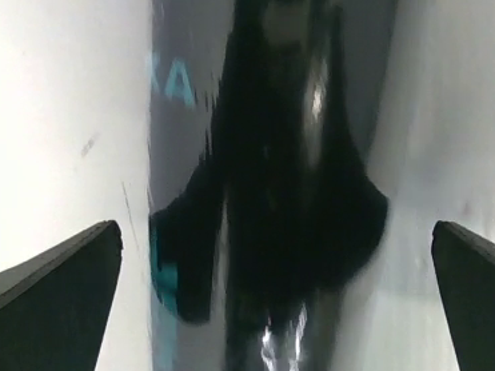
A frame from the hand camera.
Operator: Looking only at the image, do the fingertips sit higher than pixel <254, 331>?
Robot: yes
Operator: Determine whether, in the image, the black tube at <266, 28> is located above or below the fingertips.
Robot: above
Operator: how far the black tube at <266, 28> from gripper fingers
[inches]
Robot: 2.8
